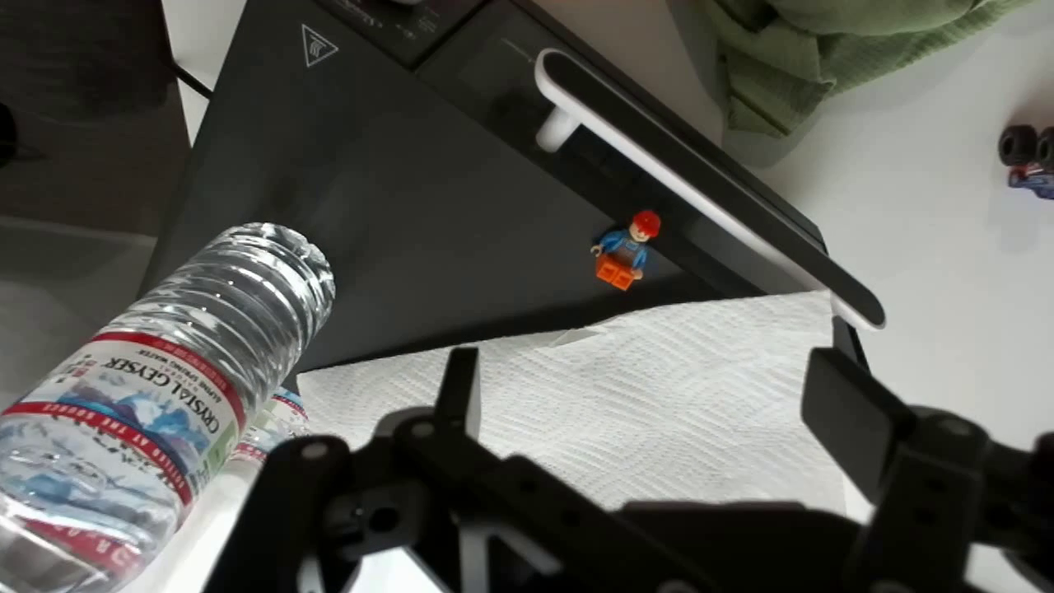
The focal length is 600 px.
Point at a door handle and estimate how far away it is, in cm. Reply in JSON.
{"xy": [594, 105], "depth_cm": 24.4}
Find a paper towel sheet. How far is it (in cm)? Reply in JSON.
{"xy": [645, 400], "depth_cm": 31.9}
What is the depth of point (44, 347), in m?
0.86
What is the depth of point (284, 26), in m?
0.24
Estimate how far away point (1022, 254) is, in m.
0.47
